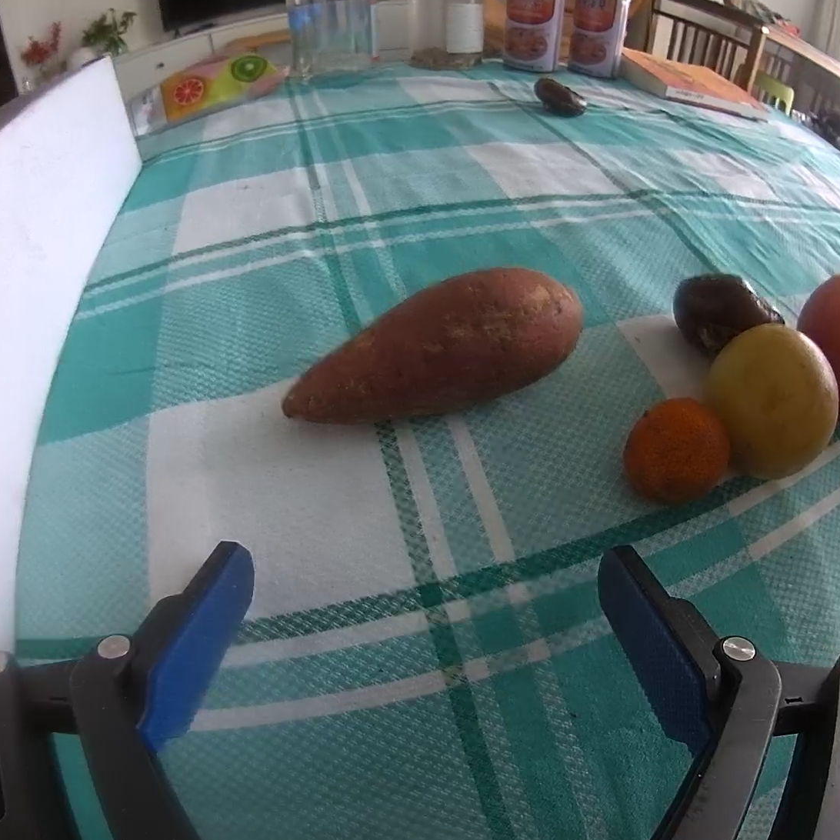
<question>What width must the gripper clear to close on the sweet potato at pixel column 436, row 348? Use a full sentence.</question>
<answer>From the image, the width of the sweet potato at pixel column 436, row 348 is estimated at 1.4 inches.</answer>
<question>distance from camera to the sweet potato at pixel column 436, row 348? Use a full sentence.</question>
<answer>The sweet potato at pixel column 436, row 348 is at a depth of 4.9 inches.</answer>
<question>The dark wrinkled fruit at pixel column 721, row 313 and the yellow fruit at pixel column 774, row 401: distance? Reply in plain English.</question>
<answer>Straight-line distance, the dark wrinkled fruit at pixel column 721, row 313 to the yellow fruit at pixel column 774, row 401: 1.8 inches.</answer>
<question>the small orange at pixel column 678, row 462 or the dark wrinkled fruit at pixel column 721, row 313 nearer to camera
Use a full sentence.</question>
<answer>Of the small orange at pixel column 678, row 462 and the dark wrinkled fruit at pixel column 721, row 313, the lower depth value goes to the small orange.</answer>
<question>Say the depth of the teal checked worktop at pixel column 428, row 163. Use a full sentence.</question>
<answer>The depth of the teal checked worktop at pixel column 428, row 163 is 10.0 inches.</answer>
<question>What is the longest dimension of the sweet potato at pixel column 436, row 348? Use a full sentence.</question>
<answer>The true length of the sweet potato at pixel column 436, row 348, not its pixel size, is 3.7 inches.</answer>
